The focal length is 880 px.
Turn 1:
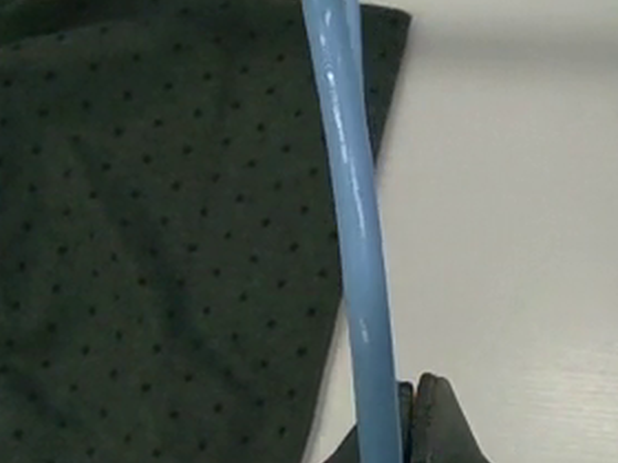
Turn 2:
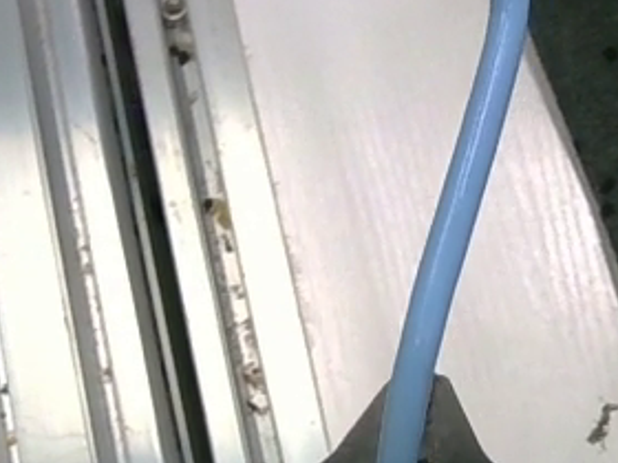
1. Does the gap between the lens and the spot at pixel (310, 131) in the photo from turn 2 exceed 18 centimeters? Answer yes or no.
yes
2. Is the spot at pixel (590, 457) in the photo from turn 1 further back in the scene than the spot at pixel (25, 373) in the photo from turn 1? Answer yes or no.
no
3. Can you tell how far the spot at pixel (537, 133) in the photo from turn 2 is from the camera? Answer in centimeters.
23.4 centimeters
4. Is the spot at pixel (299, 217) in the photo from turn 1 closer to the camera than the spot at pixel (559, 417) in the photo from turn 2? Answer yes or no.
no
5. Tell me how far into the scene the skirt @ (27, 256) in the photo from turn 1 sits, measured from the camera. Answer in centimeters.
50.1 centimeters
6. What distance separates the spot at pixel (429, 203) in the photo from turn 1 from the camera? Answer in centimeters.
48.1 centimeters
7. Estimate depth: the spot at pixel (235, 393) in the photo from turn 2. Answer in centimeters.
23.8 centimeters
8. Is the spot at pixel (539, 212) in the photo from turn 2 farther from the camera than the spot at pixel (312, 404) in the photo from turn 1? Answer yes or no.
no
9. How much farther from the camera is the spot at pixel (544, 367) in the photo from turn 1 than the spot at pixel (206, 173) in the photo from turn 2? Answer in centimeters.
19.2 centimeters
